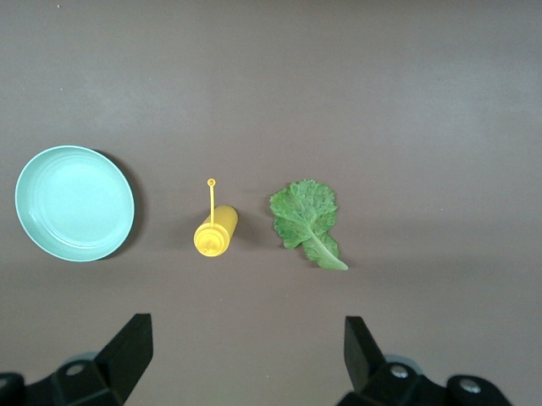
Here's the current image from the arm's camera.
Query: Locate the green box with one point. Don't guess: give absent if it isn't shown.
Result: absent
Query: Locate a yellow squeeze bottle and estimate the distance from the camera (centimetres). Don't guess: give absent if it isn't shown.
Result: (216, 233), 42.4 cm
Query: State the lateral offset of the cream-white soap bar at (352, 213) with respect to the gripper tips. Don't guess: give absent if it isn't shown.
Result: absent
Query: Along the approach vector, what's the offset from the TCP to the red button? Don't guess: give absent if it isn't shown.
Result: absent
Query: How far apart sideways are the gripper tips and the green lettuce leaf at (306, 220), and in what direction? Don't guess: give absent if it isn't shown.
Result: Probably 7.2 cm to the right.
